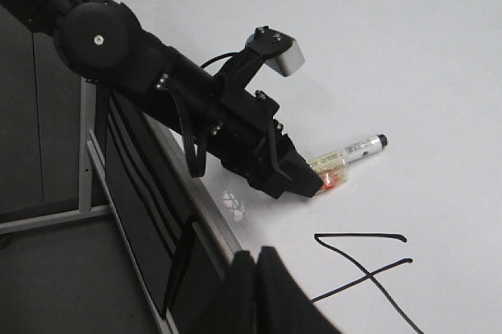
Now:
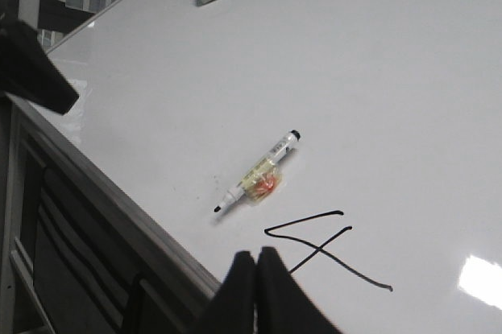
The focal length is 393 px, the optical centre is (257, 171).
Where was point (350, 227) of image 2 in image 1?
[411, 260]
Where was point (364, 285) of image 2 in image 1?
[410, 333]
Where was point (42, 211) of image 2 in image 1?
[110, 119]
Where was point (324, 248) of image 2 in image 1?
[375, 276]
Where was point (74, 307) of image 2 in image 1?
[137, 216]
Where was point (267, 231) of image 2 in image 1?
[317, 236]
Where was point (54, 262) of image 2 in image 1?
[121, 171]
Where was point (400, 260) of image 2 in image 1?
[457, 317]
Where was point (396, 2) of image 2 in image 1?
out of view
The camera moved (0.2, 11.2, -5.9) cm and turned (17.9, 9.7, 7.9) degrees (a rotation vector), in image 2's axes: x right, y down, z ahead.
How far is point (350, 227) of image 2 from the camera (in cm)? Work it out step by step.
In image 1: (411, 260)
Lens distortion: small
Without the rotation = (411, 260) rotated by (-17.9, -9.7, -7.9) degrees = (371, 374)
Disparity in y = 374 − 227 = 147 px
Pixels from centre = 374 − 171 = 203 px
Depth = (focal length × move down − pixels from centre × move ahead) / disparity = (393 × 11.2 − 203 × (-5.9)) / 147 = (4401.6 − (-1197.7)) / 147 = 5599.3 / 147 = 38.1 cm
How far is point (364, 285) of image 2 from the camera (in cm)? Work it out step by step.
In image 1: (410, 333)
Lens distortion: small
Without the rotation = (410, 333) rotated by (-17.9, -9.7, -7.9) degrees = (391, 464)
Disparity in y = 464 − 285 = 179 px
Pixels from centre = 464 − 171 = 293 px
Depth = (focal length × move down − pixels from centre × move ahead) / disparity = (393 × 11.2 − 293 × (-5.9)) / 179 = (4401.6 − (-1728.7)) / 179 = 6130.3 / 179 = 34.2 cm
